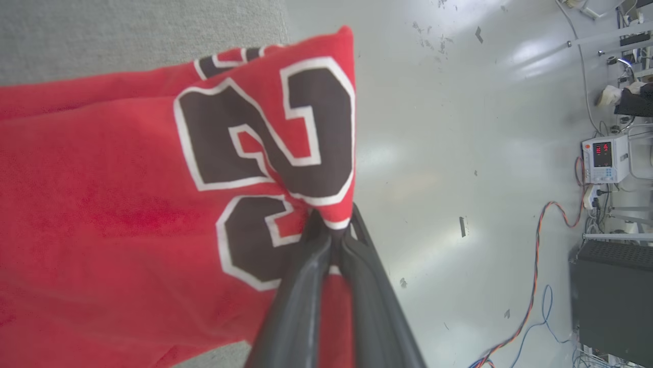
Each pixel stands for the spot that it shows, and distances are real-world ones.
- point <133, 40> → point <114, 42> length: 0.009 m
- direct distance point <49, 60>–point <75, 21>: 0.024 m
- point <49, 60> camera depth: 0.115 m
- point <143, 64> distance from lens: 0.138 m
